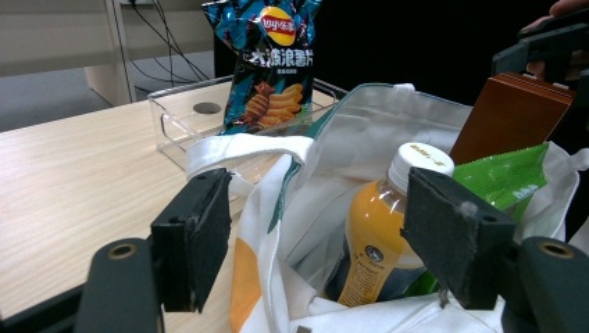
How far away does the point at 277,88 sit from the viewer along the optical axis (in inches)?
16.20

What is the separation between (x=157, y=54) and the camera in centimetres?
161.9

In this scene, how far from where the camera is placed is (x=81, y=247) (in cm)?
27.7

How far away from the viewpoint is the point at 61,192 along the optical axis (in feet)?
1.078

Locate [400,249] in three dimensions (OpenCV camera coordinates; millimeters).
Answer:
(58, 45, 166)

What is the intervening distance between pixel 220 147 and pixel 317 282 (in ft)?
0.508

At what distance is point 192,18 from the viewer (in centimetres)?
164.9

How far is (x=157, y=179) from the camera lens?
14.42 inches

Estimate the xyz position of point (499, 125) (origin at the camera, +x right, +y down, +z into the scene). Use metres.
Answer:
(0.156, -0.031, 0.227)

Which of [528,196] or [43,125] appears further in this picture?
[43,125]

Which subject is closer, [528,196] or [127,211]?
[528,196]

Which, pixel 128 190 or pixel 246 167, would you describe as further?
pixel 246 167

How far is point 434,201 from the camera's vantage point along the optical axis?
0.245 feet

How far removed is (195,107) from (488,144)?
45.1 centimetres

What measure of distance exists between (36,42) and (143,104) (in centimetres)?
115.9

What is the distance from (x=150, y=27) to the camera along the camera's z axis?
1515mm

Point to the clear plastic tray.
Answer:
(182, 125)

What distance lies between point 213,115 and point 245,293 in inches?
14.73
